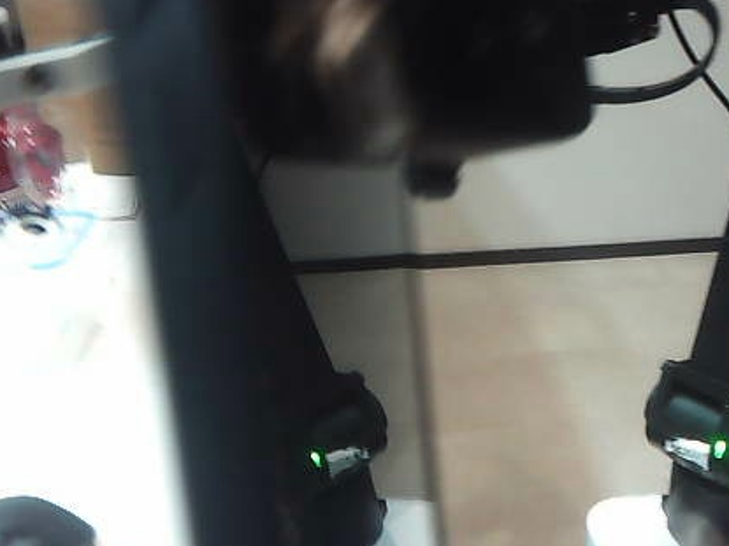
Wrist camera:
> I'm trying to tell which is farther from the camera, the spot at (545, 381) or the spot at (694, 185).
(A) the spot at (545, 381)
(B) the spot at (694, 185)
B
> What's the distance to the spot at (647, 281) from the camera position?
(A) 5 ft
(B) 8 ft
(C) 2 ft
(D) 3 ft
B
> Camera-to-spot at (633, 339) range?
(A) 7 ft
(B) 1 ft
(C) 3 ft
A
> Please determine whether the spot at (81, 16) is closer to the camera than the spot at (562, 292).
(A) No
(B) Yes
B
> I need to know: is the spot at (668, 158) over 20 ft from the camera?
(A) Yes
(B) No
B
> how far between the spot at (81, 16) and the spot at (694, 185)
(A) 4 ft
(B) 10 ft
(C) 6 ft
C
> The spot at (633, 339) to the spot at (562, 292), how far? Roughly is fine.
1 ft
